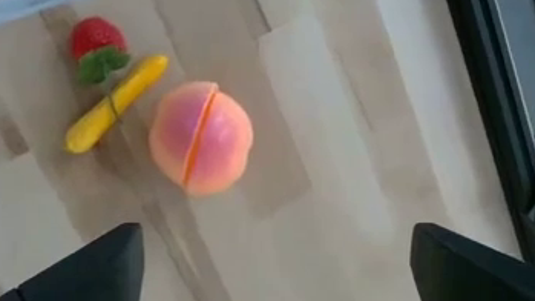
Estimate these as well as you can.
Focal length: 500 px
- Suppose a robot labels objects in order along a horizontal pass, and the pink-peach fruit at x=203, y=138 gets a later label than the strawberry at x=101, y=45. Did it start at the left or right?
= left
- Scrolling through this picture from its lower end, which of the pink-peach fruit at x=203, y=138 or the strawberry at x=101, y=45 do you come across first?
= the pink-peach fruit
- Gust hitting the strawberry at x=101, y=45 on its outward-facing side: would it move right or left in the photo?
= right
